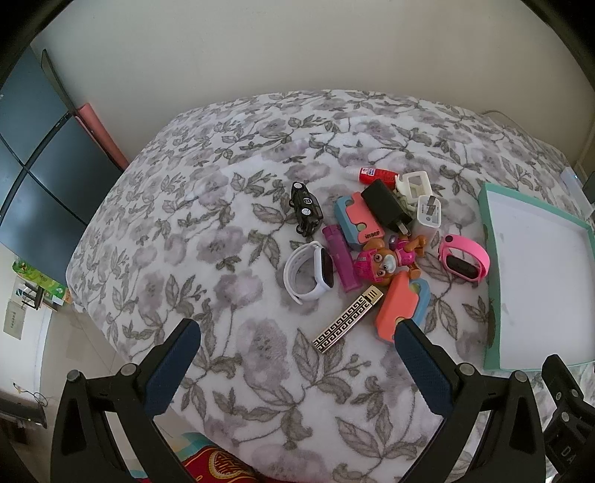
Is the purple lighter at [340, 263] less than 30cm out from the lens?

yes

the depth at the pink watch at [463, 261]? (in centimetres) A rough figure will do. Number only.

20

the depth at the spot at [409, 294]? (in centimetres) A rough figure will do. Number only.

19

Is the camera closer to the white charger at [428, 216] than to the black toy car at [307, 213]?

yes

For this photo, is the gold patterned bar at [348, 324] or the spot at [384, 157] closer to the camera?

gold patterned bar at [348, 324]

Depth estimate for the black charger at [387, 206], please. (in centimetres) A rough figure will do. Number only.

23

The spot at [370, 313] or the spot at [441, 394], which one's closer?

spot at [441, 394]

